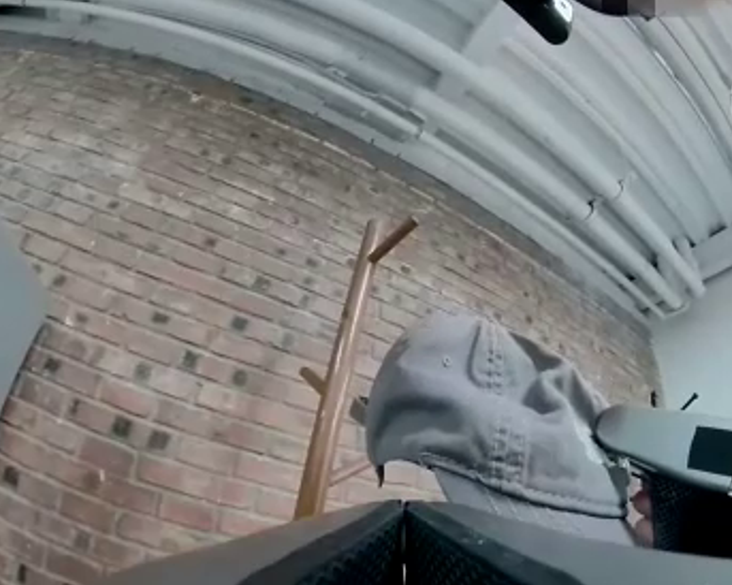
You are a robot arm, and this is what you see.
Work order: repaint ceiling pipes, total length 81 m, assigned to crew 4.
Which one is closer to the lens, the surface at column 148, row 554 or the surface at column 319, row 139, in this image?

surface at column 148, row 554

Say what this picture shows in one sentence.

A grey cap is seen close up beside a wooden stand with pegs, in front of a brick wall.

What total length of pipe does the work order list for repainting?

81 m

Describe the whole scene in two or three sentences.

The view is tilted and looks up at a brick wall and a white ceiling with pipes running along it. A wooden stand with short pegs rises near the middle, with a grey fabric cap to its right. Dark textured gripper jaws show along the bottom edge, and a grey device with a black rectangle on it is at the right.

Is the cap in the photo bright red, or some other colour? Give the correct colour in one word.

Grey

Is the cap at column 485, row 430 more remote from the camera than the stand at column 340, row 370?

No.

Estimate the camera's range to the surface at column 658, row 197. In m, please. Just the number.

1.440

